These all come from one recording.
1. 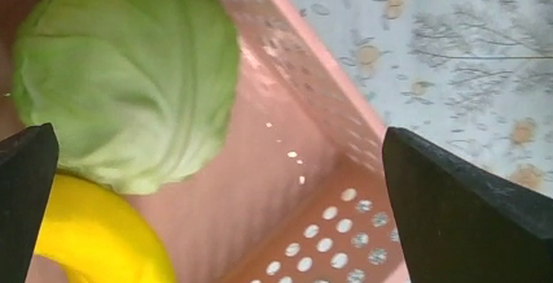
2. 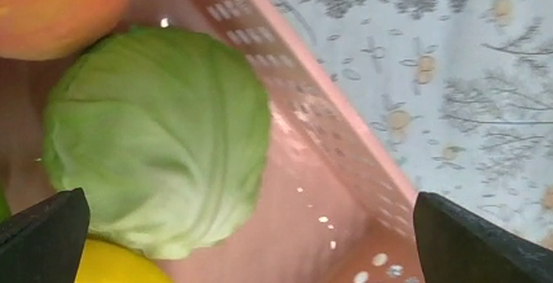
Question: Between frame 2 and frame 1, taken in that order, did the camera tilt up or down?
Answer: Down.

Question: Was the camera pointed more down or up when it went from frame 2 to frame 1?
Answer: Down.

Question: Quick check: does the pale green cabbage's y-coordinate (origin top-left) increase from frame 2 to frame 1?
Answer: No.

